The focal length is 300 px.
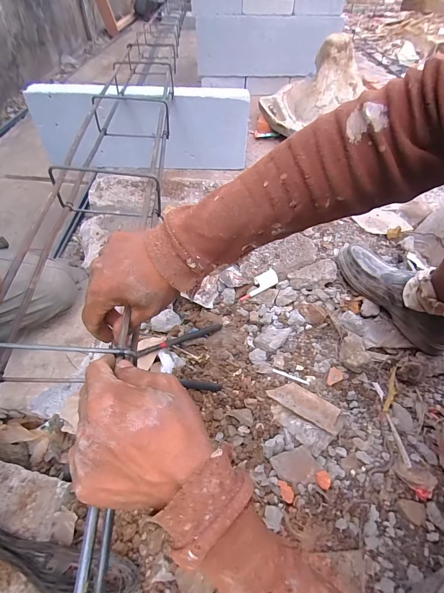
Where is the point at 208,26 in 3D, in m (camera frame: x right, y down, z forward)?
(-0.058, -1.151, 1.276)

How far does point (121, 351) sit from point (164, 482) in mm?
115

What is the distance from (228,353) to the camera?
0.535 m

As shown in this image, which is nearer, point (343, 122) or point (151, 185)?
point (343, 122)

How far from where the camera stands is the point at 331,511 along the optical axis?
1.241 feet

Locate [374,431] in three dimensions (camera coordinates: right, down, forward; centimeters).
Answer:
(23.2, 20.4, 45.4)

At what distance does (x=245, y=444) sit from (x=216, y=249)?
306 millimetres

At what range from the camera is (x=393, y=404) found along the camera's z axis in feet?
1.618

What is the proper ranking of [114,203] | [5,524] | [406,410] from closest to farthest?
1. [5,524]
2. [406,410]
3. [114,203]

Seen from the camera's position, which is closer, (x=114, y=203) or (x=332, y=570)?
(x=332, y=570)

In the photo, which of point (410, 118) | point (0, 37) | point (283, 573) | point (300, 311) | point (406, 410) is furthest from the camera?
point (0, 37)

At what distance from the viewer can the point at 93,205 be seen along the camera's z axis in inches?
33.47

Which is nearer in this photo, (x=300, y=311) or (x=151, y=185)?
(x=151, y=185)

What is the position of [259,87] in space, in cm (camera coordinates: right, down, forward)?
(17.9, -98.5, 141.0)

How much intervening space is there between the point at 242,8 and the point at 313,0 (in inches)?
10.91

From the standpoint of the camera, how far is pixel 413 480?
1.305 feet

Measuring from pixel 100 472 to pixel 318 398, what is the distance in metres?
0.365

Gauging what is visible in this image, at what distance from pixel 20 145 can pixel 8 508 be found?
4.821ft

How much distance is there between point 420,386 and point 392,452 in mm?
158

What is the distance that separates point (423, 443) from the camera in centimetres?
44.6

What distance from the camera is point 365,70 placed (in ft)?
5.006

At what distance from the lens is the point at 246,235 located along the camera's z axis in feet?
0.866

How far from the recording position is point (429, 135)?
8.11 inches
